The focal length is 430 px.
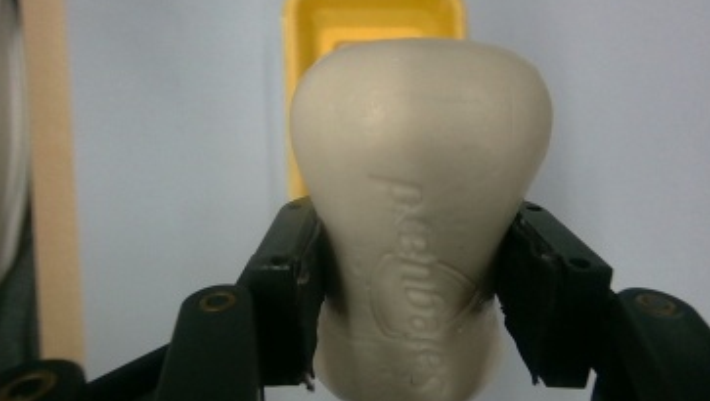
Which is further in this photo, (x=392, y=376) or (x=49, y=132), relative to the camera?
(x=49, y=132)

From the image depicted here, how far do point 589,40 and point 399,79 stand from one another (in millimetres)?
256

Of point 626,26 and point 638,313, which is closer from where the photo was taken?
point 638,313

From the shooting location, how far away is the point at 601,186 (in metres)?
0.262

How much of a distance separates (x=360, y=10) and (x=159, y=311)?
20.1cm

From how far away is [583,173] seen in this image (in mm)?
261

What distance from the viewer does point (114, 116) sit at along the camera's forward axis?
0.241m

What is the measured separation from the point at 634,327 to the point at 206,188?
0.223 meters

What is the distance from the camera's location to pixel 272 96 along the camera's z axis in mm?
247

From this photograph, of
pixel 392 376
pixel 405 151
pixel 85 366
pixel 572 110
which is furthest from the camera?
pixel 572 110

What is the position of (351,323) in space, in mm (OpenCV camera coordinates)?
(-1, 26, 89)

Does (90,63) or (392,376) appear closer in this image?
(392,376)

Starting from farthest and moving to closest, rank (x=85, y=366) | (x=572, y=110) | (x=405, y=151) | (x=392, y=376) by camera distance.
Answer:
(x=572, y=110), (x=85, y=366), (x=392, y=376), (x=405, y=151)

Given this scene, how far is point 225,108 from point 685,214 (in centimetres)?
29.4

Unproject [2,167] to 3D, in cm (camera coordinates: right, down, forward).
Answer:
(-21.0, -2.0, 25.8)

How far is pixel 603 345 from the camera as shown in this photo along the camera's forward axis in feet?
0.227

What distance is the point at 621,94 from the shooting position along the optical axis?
0.263 m

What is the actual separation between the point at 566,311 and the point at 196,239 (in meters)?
0.214

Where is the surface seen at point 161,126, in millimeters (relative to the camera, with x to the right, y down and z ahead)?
(-109, -42, 242)

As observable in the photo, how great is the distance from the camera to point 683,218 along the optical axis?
26.6 cm

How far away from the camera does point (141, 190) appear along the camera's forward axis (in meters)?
0.241

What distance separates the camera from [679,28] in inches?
10.49
